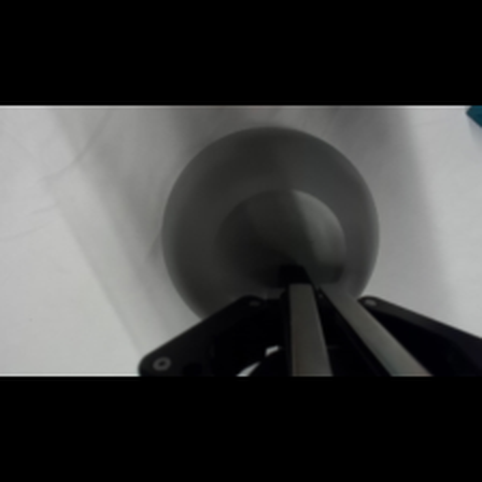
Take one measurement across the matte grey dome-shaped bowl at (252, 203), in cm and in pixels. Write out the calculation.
Physical size ≈ 15.8 cm
Opposite edges: (163, 231), (372, 203)
Apparent size = √((372 - 163)² + (231 - 203)²) = 211 px
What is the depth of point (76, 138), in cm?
20.3
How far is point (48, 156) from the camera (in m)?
0.205
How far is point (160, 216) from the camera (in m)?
0.218
